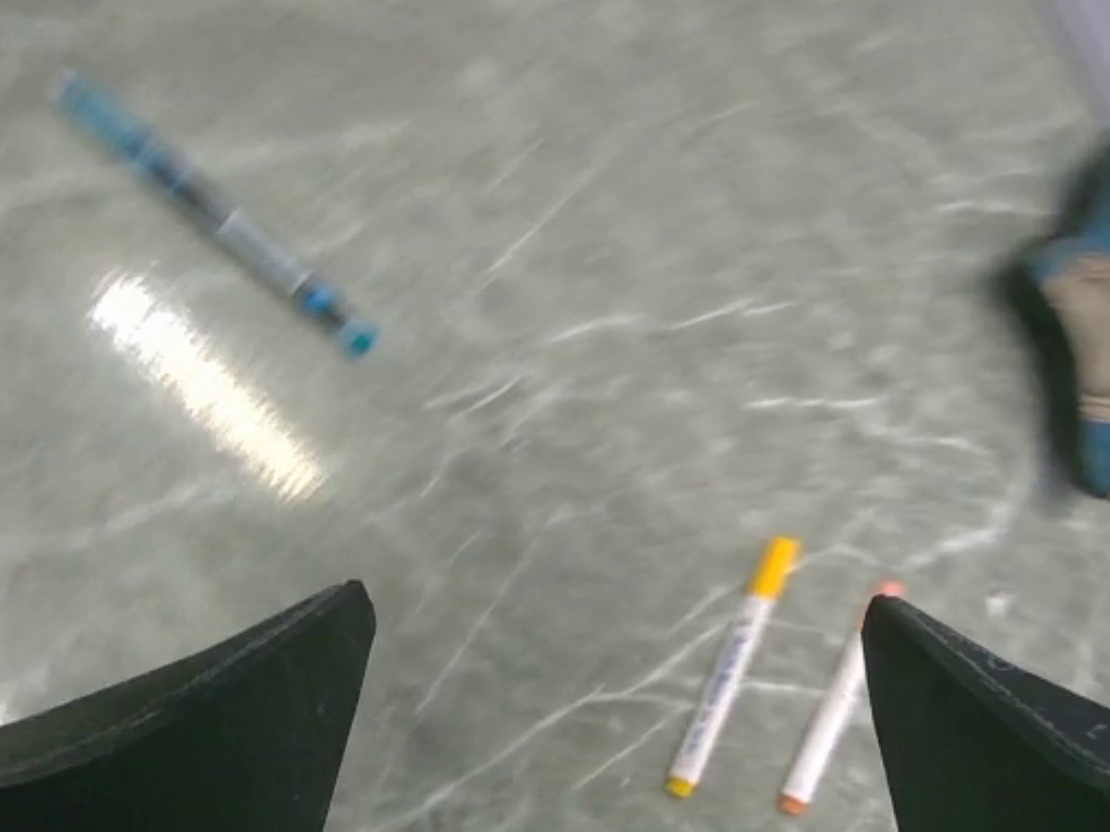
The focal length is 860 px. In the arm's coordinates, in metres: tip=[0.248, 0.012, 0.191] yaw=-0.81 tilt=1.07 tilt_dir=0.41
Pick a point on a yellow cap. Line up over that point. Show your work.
Yellow cap: pixel (776, 560)
Spot straight below the gripper: (361, 592)
Offset right in the picture ≈ 0.183 m
Offset up in the picture ≈ 0.017 m
Picture right, in the arm's axes = (cos(yaw), sin(yaw)) = (cos(-0.81), sin(-0.81)) = (0.689, -0.724)
Picture up, in the arm's axes = (-sin(yaw), cos(yaw)) = (0.724, 0.689)
Move = offset right × picture right + offset up × picture up = 0.183 × (0.689, -0.724) + 0.017 × (0.724, 0.689) = (0.138, -0.121) m
Goal = tip + move = (0.248, 0.012) + (0.138, -0.121) = (0.386, -0.109) m
Distance to move = √(0.138² + (-0.121)²) = 0.184 m
Already lined up (within 0.02 m)? 0.184 ≥ 0.02, so no
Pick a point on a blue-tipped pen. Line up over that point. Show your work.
Blue-tipped pen: pixel (88, 105)
Spot straight below the gripper: (361, 592)
Offset right in the picture ≈ -0.091 m
Offset up in the picture ≈ 0.152 m
Picture right, in the arm's axes = (cos(yaw), sin(yaw)) = (cos(-0.81), sin(-0.81)) = (0.689, -0.724)
Picture up, in the arm's axes = (-sin(yaw), cos(yaw)) = (0.724, 0.689)
Move = offset right × picture right + offset up × picture up = -0.091 × (0.689, -0.724) + 0.152 × (0.724, 0.689) = (0.047, 0.171) m
Goal = tip + move = (0.248, 0.012) + (0.047, 0.171) = (0.295, 0.183) m
Distance to move = √(0.047² + 0.171²) = 0.177 m
Already lined up (within 0.02 m)? 0.177 ≥ 0.02, so no
